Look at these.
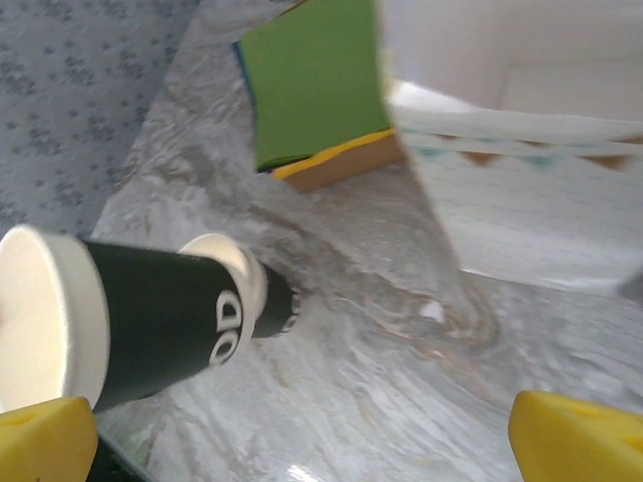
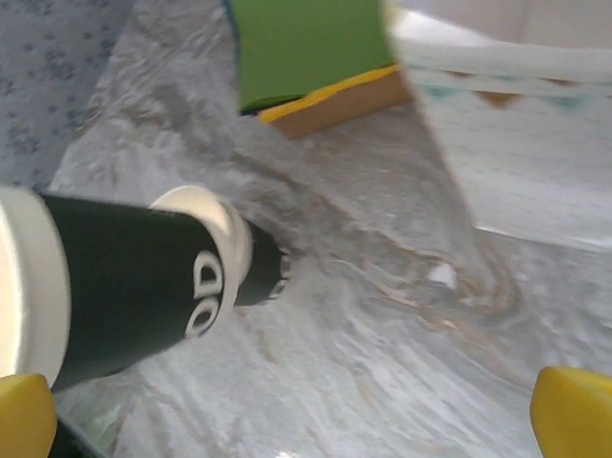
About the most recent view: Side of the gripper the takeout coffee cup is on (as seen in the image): left
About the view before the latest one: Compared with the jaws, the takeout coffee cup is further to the left in the image.
